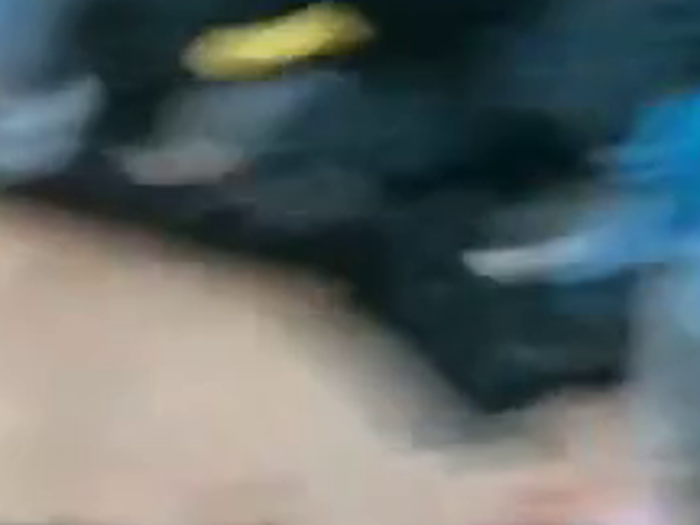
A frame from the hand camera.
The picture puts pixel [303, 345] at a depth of 0.55 m.
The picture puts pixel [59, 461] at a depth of 0.40 m.
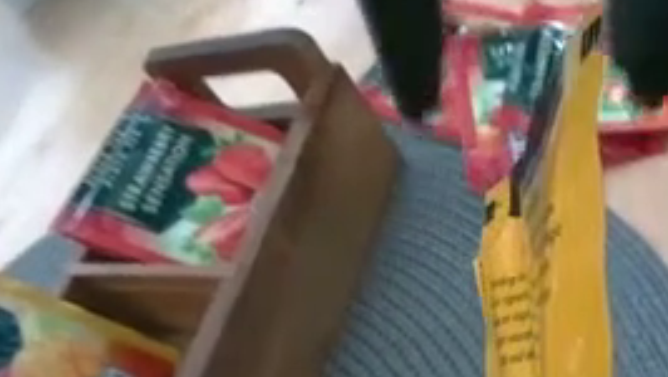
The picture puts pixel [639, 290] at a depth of 0.22 m.
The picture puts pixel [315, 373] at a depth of 0.25 m.
